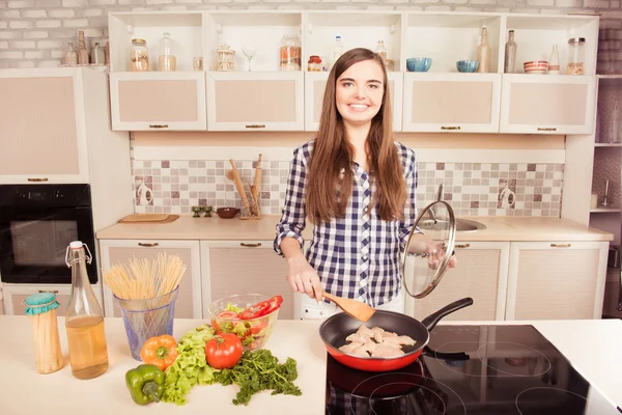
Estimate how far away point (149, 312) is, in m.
1.125
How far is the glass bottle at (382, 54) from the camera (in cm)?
281.1
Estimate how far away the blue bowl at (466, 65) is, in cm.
276.7
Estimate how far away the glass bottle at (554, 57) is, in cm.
285.4
